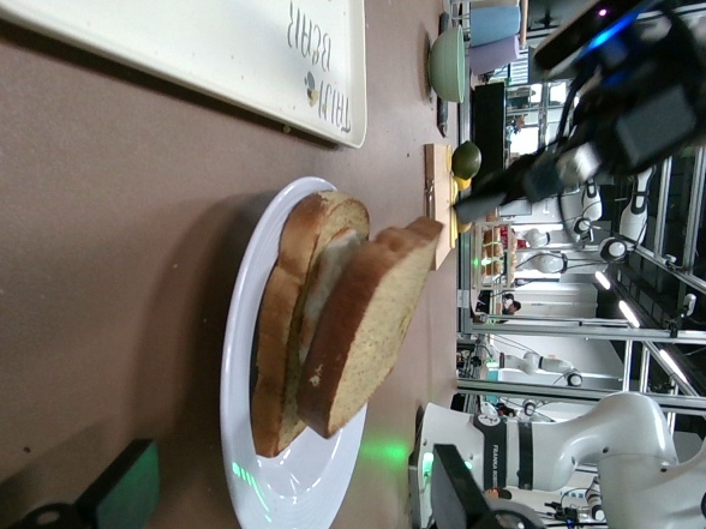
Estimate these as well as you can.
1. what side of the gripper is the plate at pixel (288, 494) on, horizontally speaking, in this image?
Left.
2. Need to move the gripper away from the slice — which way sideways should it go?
Left.
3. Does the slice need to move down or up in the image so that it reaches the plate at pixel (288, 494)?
Down.
